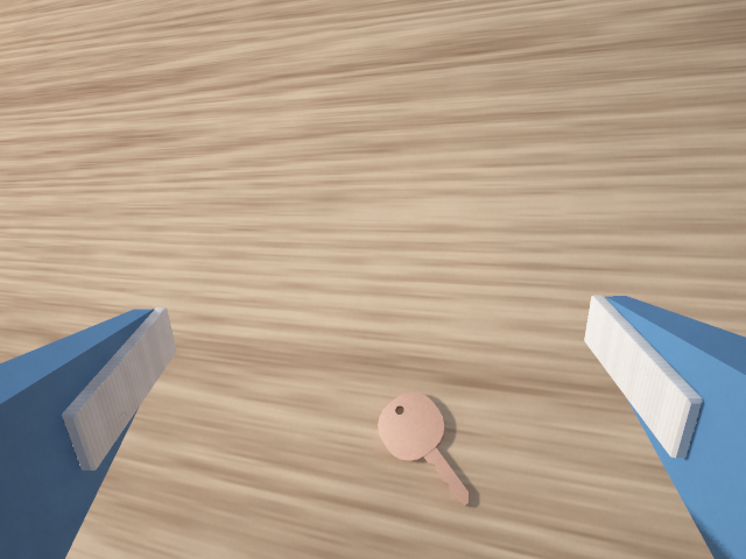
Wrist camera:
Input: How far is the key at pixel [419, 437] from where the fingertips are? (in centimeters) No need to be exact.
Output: About 12 cm straight-line.
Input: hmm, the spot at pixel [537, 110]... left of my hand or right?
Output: My answer: right.
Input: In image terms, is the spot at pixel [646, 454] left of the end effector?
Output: no
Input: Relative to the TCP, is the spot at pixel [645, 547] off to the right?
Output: yes
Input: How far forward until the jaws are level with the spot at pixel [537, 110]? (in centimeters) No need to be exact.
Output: Approximately 21 cm.
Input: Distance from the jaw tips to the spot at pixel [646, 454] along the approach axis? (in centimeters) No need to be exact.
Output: Approximately 5 cm.
